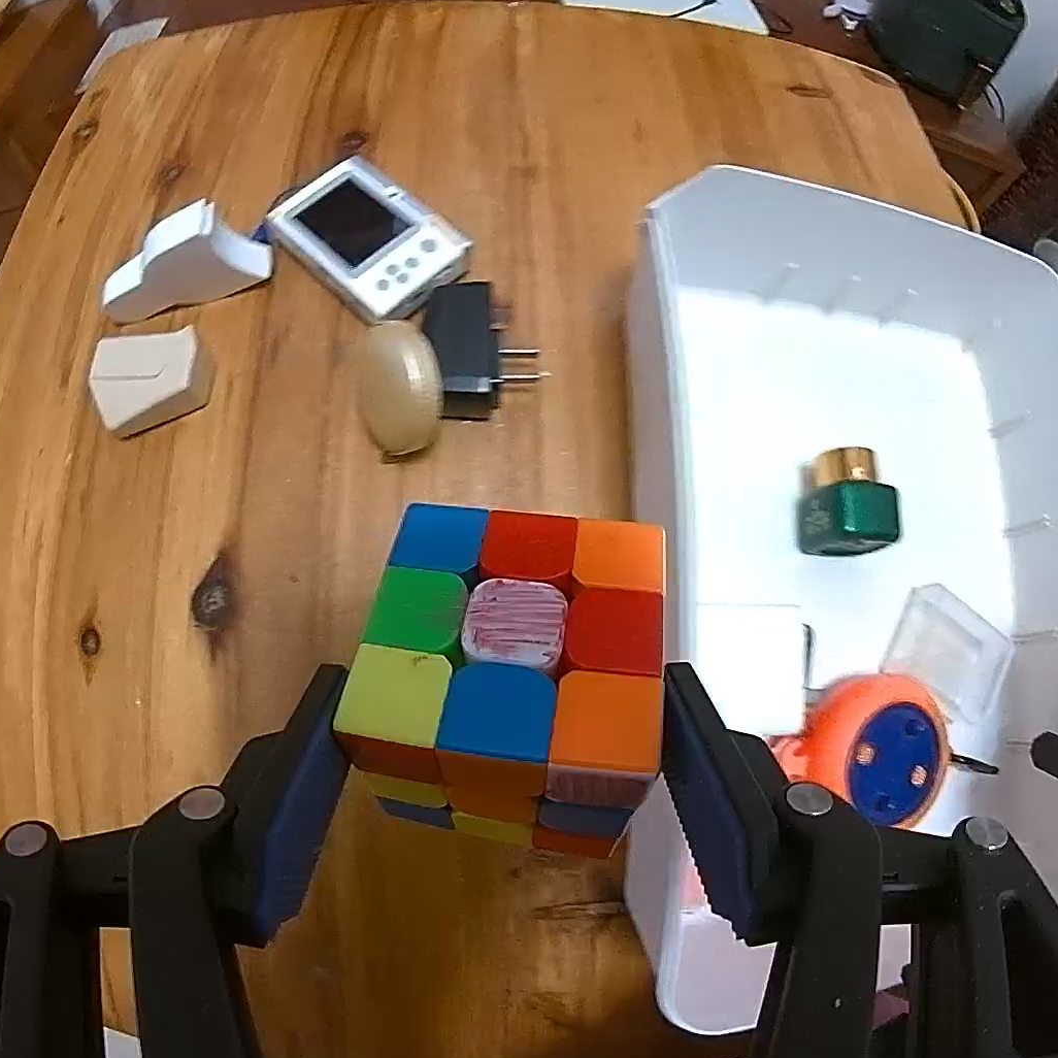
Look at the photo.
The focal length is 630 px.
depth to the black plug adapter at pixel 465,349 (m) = 0.26
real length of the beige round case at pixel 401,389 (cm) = 5
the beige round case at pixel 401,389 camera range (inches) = 9
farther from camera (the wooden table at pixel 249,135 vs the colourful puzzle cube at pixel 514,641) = wooden table
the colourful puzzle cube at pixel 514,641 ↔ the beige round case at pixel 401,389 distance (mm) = 147
